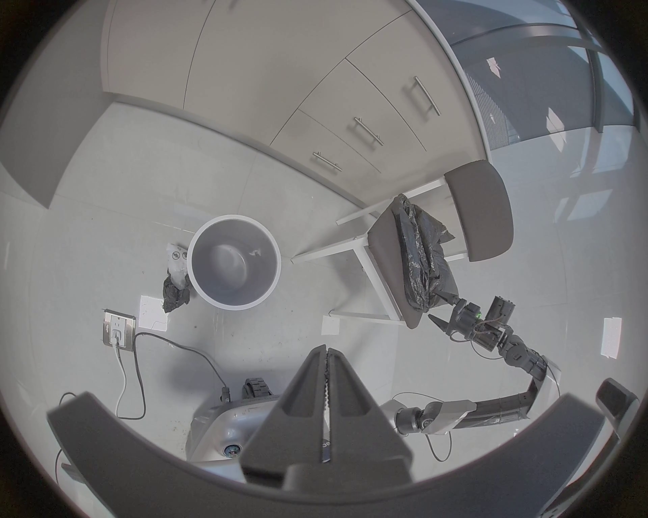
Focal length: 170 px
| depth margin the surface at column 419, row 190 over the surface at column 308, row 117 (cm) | 11 |
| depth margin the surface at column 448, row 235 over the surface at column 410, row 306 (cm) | 13 |
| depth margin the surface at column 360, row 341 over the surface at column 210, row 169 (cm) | 44 |
